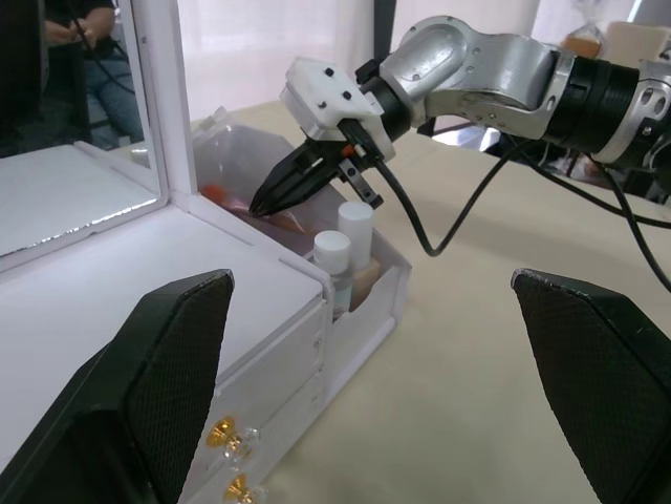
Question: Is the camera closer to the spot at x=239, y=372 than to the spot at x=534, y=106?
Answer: Yes.

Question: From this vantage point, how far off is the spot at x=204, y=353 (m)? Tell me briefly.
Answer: Close to 0.083 metres.

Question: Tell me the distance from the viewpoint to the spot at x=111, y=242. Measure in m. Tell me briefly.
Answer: It's about 0.245 metres away.

